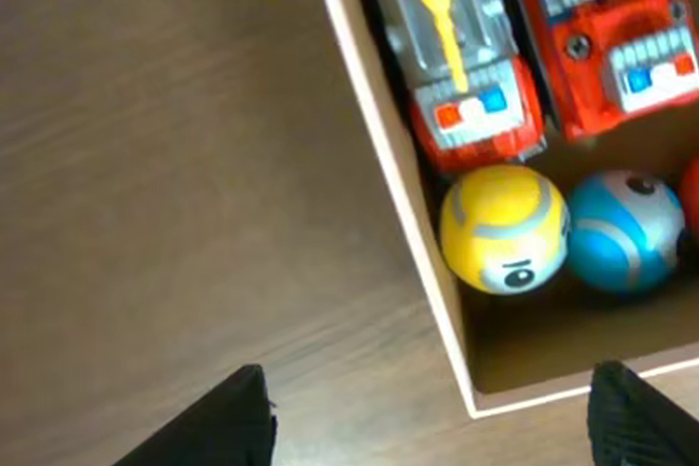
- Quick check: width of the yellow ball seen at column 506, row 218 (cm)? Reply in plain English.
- A gripper closing on the yellow ball seen at column 506, row 218 needs an opening of about 5.4 cm.
